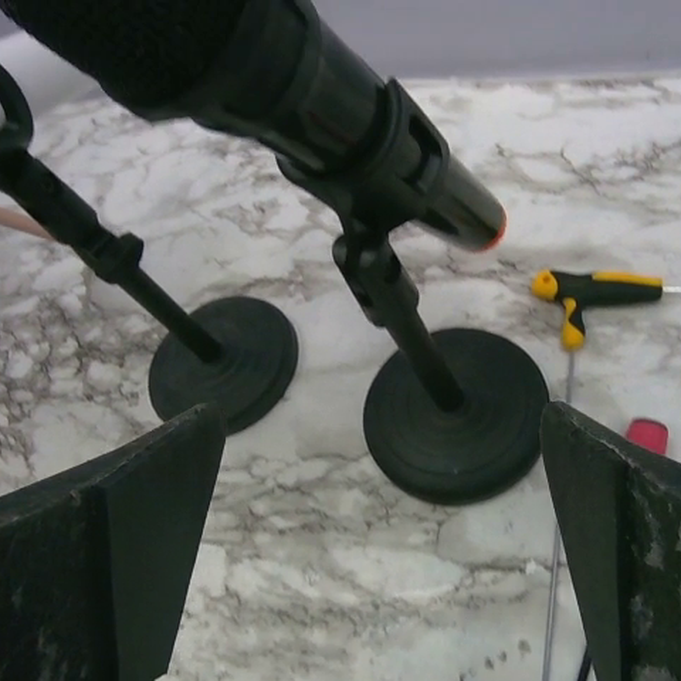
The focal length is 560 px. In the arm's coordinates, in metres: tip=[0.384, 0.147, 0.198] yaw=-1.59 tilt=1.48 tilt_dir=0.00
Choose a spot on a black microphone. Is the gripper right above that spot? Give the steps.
Black microphone: pixel (258, 70)
Spot straight below the gripper: (475, 569)
Error right in the image ~ -0.005 m
Error up in the image ~ 0.046 m
Image right, in the arm's axes = (cos(yaw), sin(yaw)) = (cos(-1.59), sin(-1.59)) = (-0.019, -1.000)
Image up, in the arm's axes = (-sin(yaw), cos(yaw)) = (1.000, -0.019)
Move = error right * image right + error up * image up = -0.005 * (-0.019, -1.000) + 0.046 * (1.000, -0.019) = (0.046, 0.004) m
Target = tip + move = (0.384, 0.147) + (0.046, 0.004) = (0.430, 0.151) m
Length of the move = sqrt(0.046**2 + 0.004**2) = 0.046 m
Lined up (within 0.02 m)? 0.046 >= 0.02, so no
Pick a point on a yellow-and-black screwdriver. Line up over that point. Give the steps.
Yellow-and-black screwdriver: pixel (599, 290)
Spot straight below the gripper: (475, 569)
Error right in the image ~ 0.094 m
Error up in the image ~ 0.154 m
Image right, in the arm's axes = (cos(yaw), sin(yaw)) = (cos(-1.59), sin(-1.59)) = (-0.019, -1.000)
Image up, in the arm's axes = (-sin(yaw), cos(yaw)) = (1.000, -0.019)
Move = error right * image right + error up * image up = 0.094 * (-0.019, -1.000) + 0.154 * (1.000, -0.019) = (0.152, -0.097) m
Target = tip + move = (0.384, 0.147) + (0.152, -0.097) = (0.536, 0.050) m
Length of the move = sqrt(0.152**2 + (-0.097)**2) = 0.180 m
Already lined up (within 0.02 m)? 0.180 >= 0.02, so no
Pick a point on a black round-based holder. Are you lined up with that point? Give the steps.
Black round-based holder: pixel (230, 353)
Spot straight below the gripper: (475, 569)
Error right in the image ~ -0.154 m
Error up in the image ~ 0.146 m
Image right, in the arm's axes = (cos(yaw), sin(yaw)) = (cos(-1.59), sin(-1.59)) = (-0.019, -1.000)
Image up, in the arm's axes = (-sin(yaw), cos(yaw)) = (1.000, -0.019)
Move = error right * image right + error up * image up = -0.154 * (-0.019, -1.000) + 0.146 * (1.000, -0.019) = (0.149, 0.151) m
Target = tip + move = (0.384, 0.147) + (0.149, 0.151) = (0.533, 0.298) m
Length of the move = sqrt(0.149**2 + 0.151**2) = 0.212 m
Lined up (within 0.02 m)? 0.212 >= 0.02, so no
